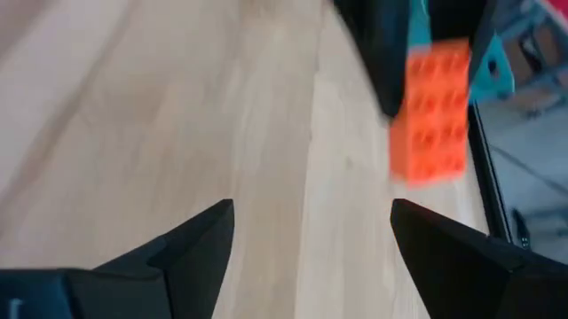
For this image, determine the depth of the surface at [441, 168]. roughly 0.139 meters
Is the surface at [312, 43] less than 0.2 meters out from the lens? no
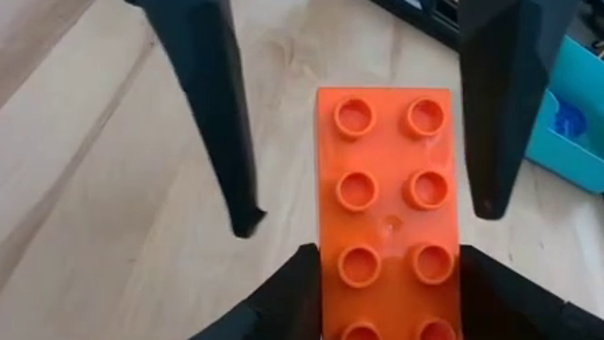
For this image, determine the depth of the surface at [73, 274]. roughly 0.213 meters
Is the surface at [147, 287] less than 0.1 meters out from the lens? no
